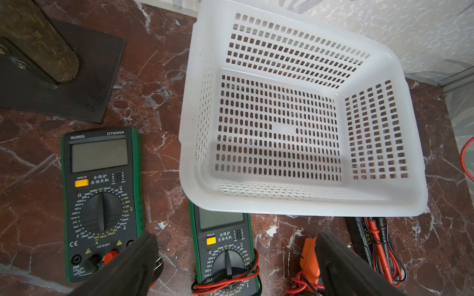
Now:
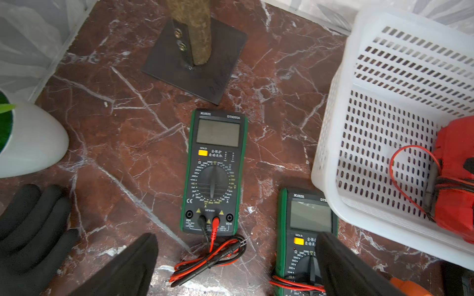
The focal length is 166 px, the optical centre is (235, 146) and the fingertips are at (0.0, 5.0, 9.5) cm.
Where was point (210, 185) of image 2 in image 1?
[97, 217]
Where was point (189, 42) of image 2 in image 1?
[27, 57]
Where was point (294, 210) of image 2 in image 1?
[202, 211]
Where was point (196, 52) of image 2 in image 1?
[50, 68]
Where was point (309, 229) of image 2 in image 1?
[220, 225]
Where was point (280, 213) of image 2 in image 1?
[191, 219]
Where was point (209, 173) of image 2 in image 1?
[95, 203]
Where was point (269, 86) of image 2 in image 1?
[161, 90]
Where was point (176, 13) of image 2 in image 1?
out of view
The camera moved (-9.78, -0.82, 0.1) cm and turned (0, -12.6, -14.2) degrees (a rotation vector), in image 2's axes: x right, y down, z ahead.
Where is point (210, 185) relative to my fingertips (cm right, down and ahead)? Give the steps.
Same point in image 1: (97, 217)
Lens distortion: small
With the camera's turn undone = (97, 217) rotated by (0, 12.6, 14.2) degrees = (139, 180)
Parallax in x = 139 − 210 = -71 px
Pixels from centre = 139 − 235 = -96 px
Depth = (focal length × move right − pixels from centre × move ahead) ÷ parallax = (166 × (-9.78) − (-96) × 0.1) ÷ (-71) = (-1623.48 − (-9.6)) ÷ (-71) = -1613.88 ÷ (-71) = 22.7 cm
Right of the camera ≈ -3.5 cm
Down from the camera ≈ 5.0 cm
From the fingertips = (right, down, depth) − fingertips = (-3.5, 5.0, 22.7) − (0.0, 5.0, 9.5) = (-3.5, 0.0, 13.2) cm
Between the fingers? no
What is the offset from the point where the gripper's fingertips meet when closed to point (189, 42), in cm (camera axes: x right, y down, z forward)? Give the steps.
Same point in image 1: (27, 57)
Lens distortion: small
With the camera's turn undone = (27, 57) rotated by (0, 12.6, 14.2) degrees = (122, 39)
Parallax in x = 122 − 189 = -67 px
Pixels from centre = 122 − 235 = -113 px
Depth = (focal length × move right − pixels from centre × move ahead) ÷ parallax = (166 × (-9.78) − (-113) × 0.1) ÷ (-67) = (-1623.48 − (-11.3)) ÷ (-67) = -1612.18 ÷ (-67) = 24.1 cm
Right of the camera ≈ -6.7 cm
Down from the camera ≈ -14.3 cm
From the fingertips = (right, down, depth) − fingertips = (-6.7, -14.3, 24.1) − (0.0, 5.0, 9.5) = (-6.7, -19.3, 14.6) cm
Between the fingers? no
